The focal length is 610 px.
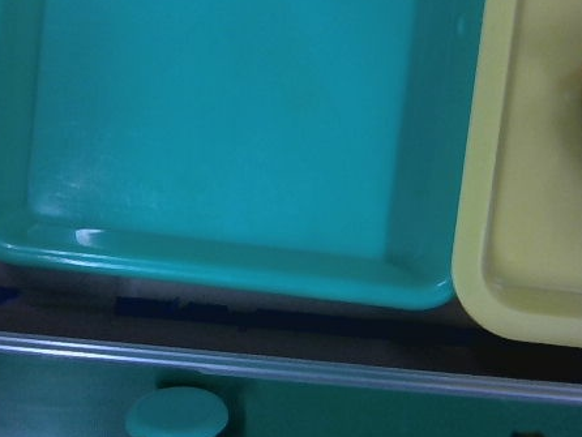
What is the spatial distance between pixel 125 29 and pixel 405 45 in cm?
14.2

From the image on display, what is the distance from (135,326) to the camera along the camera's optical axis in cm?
30.1

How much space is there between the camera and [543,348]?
319mm

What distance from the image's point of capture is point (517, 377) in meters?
0.285

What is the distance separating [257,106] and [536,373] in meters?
0.190

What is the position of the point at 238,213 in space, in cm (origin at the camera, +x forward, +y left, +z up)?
(31.4, 2.7, 0.3)

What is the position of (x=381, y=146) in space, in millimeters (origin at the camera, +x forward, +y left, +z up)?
(313, -46, 37)

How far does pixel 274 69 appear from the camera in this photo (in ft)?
1.019

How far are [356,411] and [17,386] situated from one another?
0.142m

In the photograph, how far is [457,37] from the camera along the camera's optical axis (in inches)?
12.07

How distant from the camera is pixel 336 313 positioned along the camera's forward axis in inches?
12.53

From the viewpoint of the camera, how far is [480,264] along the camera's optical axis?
11.34 inches

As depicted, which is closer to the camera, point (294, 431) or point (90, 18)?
point (294, 431)

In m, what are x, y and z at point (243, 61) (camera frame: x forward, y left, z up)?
(0.310, 0.024, 0.080)

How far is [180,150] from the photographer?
1.023ft

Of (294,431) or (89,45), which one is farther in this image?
(89,45)

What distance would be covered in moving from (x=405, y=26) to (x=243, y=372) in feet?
0.618

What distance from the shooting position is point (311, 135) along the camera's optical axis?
1.024 feet

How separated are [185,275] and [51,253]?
0.066 metres

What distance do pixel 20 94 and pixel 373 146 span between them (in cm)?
18.0
